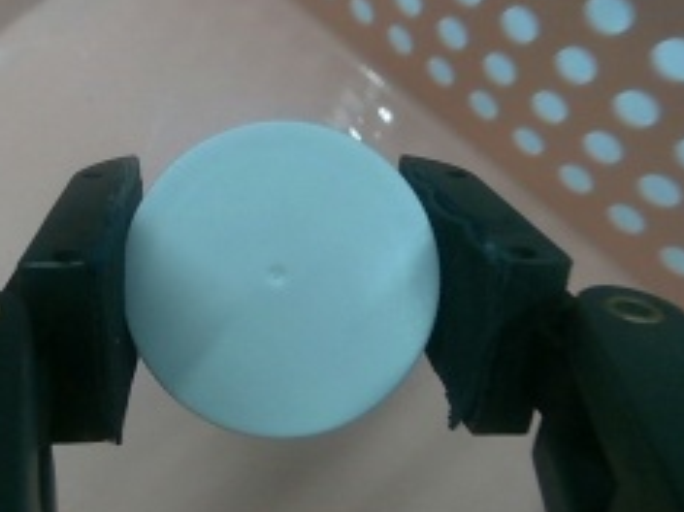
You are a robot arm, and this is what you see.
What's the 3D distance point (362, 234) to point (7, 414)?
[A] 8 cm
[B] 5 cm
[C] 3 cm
B
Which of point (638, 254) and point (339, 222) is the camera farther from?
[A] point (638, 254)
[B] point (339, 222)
A
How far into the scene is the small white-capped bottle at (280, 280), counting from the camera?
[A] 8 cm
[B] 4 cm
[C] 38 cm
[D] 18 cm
A
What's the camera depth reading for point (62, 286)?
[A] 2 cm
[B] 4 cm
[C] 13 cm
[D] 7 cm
D
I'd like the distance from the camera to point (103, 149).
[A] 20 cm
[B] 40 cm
A
